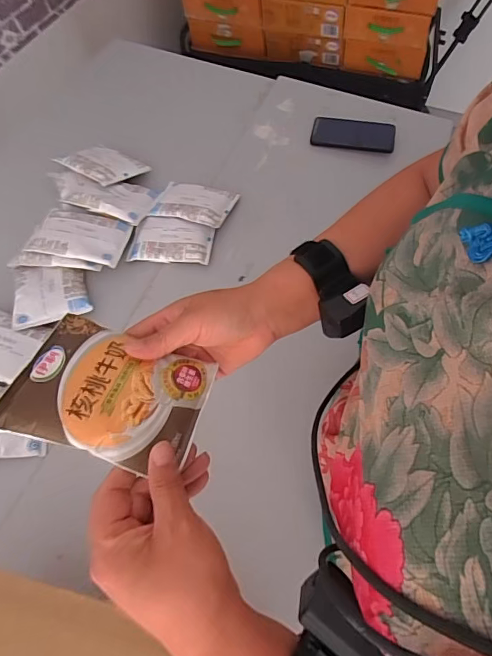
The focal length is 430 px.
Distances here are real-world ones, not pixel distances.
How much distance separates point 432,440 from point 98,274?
58.5 cm

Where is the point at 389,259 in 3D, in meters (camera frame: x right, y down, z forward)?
(0.104, -0.051, 0.288)

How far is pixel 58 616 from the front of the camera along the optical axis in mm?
439

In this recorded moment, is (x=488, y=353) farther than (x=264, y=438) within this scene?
No

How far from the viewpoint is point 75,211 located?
71.8 centimetres

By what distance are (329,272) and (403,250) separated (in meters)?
0.09

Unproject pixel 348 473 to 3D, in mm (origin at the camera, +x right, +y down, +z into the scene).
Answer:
(71, 92, 287)

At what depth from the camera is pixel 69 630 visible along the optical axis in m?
0.43

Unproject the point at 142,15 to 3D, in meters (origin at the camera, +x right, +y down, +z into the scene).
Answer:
(-0.332, -1.046, 1.361)

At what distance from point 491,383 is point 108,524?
241 millimetres

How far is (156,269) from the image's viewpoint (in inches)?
27.32

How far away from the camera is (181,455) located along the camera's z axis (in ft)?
1.09

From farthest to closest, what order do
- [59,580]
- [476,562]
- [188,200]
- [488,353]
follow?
1. [188,200]
2. [59,580]
3. [488,353]
4. [476,562]

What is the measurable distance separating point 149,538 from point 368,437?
0.481ft

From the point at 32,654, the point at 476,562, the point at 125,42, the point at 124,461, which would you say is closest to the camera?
the point at 476,562

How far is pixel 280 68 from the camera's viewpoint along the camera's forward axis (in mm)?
1348

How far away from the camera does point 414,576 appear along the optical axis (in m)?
0.20

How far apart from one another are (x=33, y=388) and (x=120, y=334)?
0.221 feet

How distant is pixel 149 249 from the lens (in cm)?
70.1

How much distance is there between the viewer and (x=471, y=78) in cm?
148.0

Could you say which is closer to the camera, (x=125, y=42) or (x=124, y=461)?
(x=124, y=461)

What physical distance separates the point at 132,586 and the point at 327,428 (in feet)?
0.66
